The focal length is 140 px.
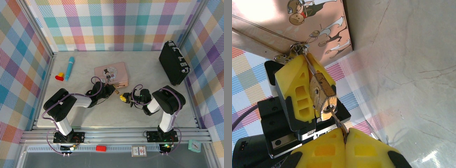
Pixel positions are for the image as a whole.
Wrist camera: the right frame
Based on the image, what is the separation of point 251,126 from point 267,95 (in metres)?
0.186

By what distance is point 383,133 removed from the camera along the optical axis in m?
0.359

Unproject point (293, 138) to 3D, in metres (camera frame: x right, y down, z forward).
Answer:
(-0.054, 0.060, 0.152)

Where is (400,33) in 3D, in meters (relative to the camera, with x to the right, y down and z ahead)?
(0.038, -0.034, 0.090)

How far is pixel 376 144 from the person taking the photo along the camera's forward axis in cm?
7.0

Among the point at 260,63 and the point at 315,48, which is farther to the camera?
the point at 260,63

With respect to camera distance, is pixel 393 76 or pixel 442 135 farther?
pixel 393 76

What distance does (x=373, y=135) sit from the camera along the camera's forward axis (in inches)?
27.84

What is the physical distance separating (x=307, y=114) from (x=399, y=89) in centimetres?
9.3

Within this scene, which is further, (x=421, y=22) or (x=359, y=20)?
(x=359, y=20)

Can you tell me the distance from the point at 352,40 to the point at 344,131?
0.165 meters

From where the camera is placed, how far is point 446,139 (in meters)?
0.097

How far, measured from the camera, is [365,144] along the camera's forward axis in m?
0.071

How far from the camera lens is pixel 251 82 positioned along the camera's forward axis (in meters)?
0.716

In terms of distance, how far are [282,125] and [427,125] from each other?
14.4 cm

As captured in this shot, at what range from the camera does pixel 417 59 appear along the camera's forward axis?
0.085 meters

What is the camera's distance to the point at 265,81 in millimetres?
720
